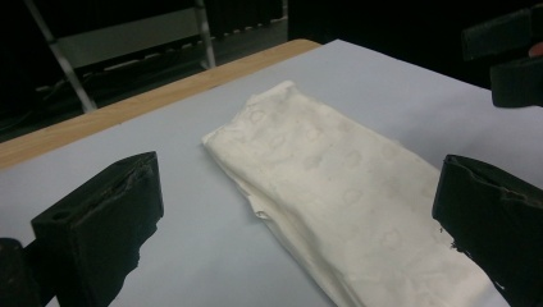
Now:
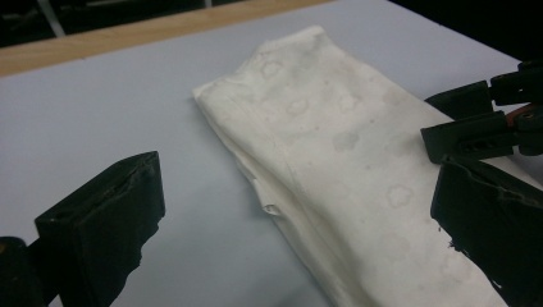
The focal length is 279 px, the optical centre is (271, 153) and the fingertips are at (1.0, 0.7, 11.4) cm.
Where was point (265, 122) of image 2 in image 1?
[254, 155]
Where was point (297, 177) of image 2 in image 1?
[277, 190]
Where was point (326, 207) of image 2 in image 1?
[297, 209]
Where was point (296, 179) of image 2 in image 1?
[276, 192]
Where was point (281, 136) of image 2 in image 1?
[265, 163]
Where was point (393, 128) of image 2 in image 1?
[346, 148]
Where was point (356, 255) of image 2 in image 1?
[320, 239]
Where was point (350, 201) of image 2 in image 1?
[315, 203]
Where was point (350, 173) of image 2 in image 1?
[316, 184]
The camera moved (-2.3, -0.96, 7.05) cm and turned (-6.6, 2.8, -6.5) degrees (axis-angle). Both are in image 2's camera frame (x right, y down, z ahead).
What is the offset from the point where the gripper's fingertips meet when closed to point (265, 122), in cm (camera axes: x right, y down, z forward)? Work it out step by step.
In image 1: (254, 155)
Lens distortion: small
With the camera's turn undone = (254, 155) rotated by (6.6, -2.8, 6.5) degrees = (242, 120)
Parallax in x = 242 - 265 = -23 px
Pixels from centre = 242 - 271 = -29 px
Depth = (focal length · move right - pixels from centre · move ahead) / parallax = (279 · (-2.3) - (-29) · 7.05) / (-23) = (-641.7 - (-204.45)) / (-23) = -437.25 / (-23) = 19.0 cm
Right of the camera = (x - centre x) · depth / focal length = (265 - 271) · 19.0 / 279 = -0.4 cm
Down from the camera = (y - centre y) · depth / focal length = (122 - 153) · 19.0 / 279 = -2.1 cm
From the fingertips = (right, down, depth) - fingertips = (-0.4, -2.1, 19.0) - (1.0, 0.7, 11.4) = (-1.4, -2.8, 7.6) cm
Would closing now pinch that exact spot? no
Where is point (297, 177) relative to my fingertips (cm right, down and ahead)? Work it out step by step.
In image 1: (277, 190)
Lens distortion: small
With the camera's turn undone = (277, 190) rotated by (6.6, -2.8, 6.5) degrees = (261, 157)
Parallax in x = 261 - 297 = -36 px
Pixels from centre = 261 - 271 = -10 px
Depth = (focal length · move right - pixels from centre · move ahead) / parallax = (279 · (-2.3) - (-10) · 7.05) / (-36) = (-641.7 - (-70.5)) / (-36) = -571.2 / (-36) = 15.9 cm
Right of the camera = (x - centre x) · depth / focal length = (297 - 271) · 15.9 / 279 = 1.5 cm
Down from the camera = (y - centre y) · depth / focal length = (177 - 153) · 15.9 / 279 = 1.4 cm
From the fingertips = (right, down, depth) - fingertips = (1.5, 1.4, 15.9) - (1.0, 0.7, 11.4) = (0.5, 0.7, 4.5) cm
Would closing now pinch that exact spot? no
